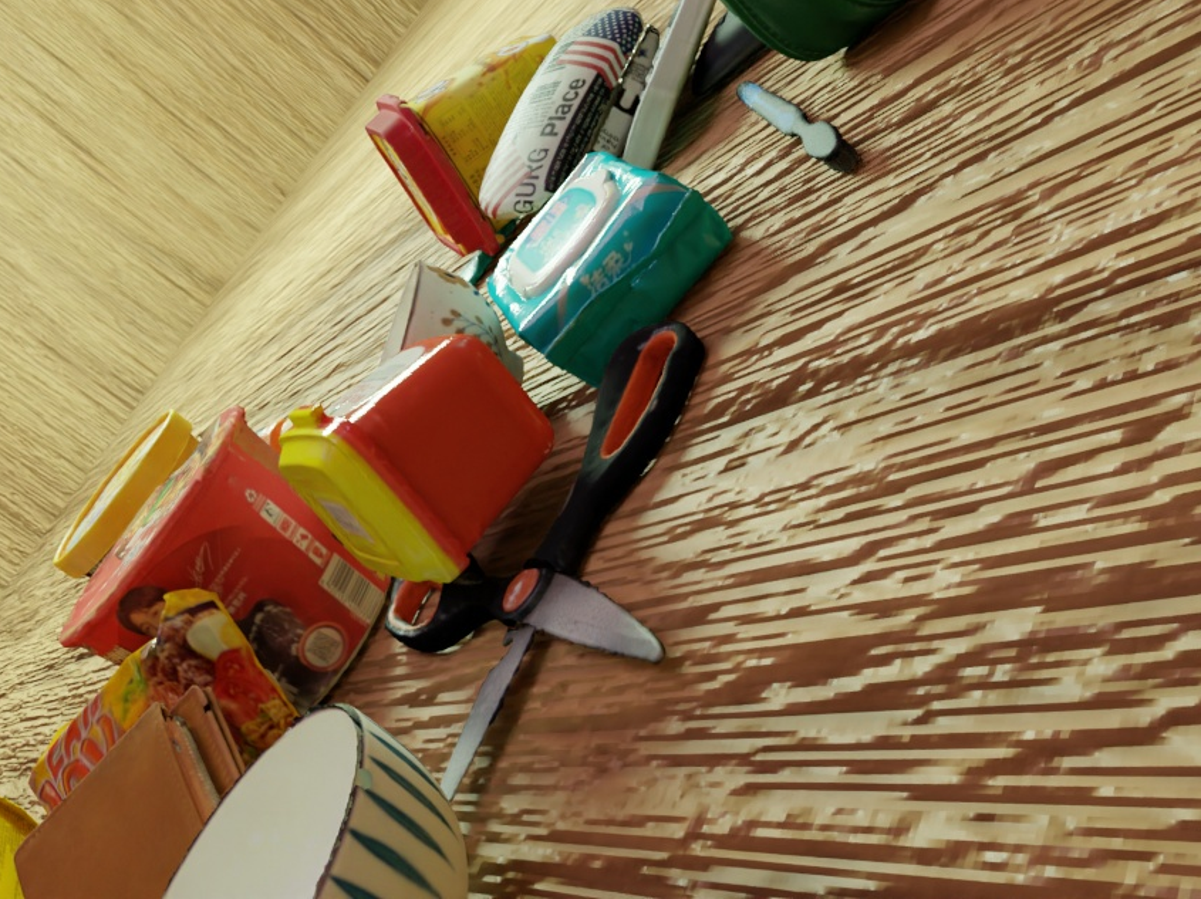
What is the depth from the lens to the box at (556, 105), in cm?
74.6
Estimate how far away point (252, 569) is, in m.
0.568
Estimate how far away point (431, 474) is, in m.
0.461
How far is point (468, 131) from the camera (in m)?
0.788
